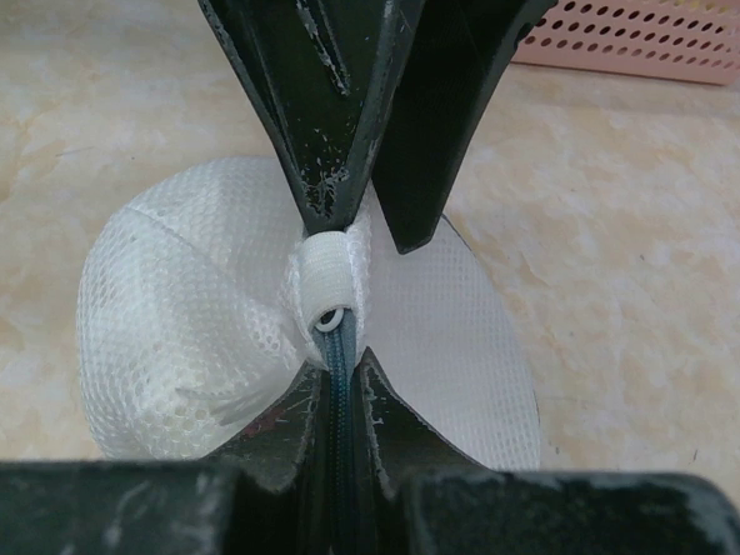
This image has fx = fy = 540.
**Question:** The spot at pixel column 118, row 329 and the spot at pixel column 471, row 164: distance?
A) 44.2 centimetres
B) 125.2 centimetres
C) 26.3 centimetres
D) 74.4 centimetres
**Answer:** C

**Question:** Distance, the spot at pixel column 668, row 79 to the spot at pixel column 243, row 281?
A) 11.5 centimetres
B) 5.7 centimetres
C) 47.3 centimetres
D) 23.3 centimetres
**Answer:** C

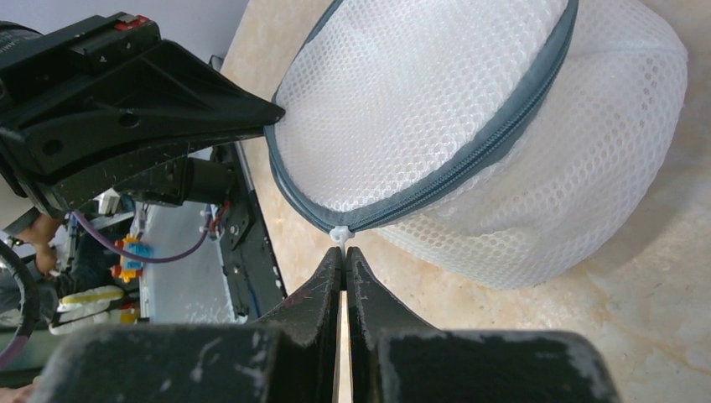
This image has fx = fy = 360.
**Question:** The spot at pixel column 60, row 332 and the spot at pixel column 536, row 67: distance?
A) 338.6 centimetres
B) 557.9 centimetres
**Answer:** A

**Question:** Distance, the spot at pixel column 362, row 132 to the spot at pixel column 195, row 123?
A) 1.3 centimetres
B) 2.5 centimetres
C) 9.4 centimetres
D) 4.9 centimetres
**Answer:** C

